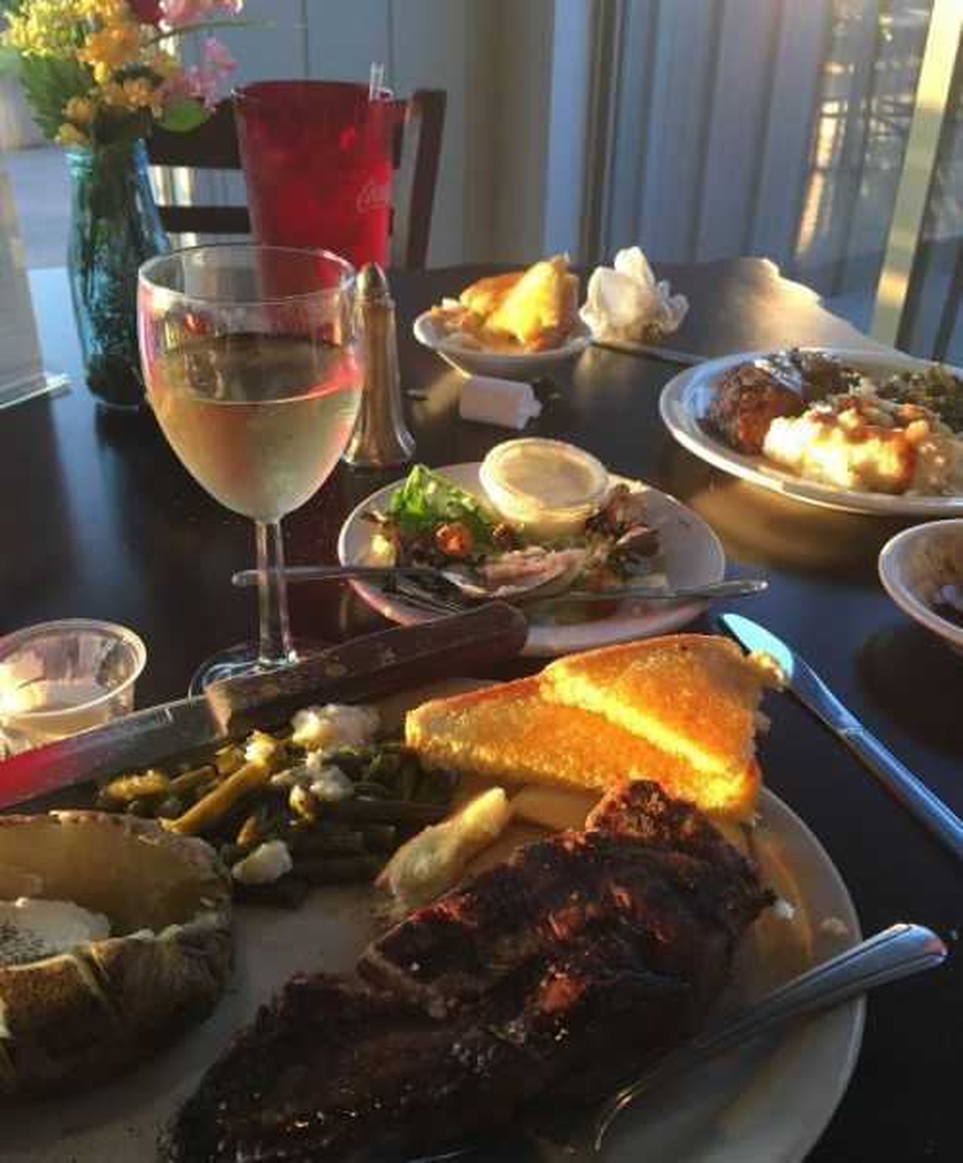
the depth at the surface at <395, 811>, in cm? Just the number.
51.8
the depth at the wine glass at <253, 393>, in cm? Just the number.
53.6
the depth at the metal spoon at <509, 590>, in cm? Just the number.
60.8
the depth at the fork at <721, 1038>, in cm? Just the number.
44.0
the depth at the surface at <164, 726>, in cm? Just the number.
52.5
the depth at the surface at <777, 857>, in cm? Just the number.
49.2
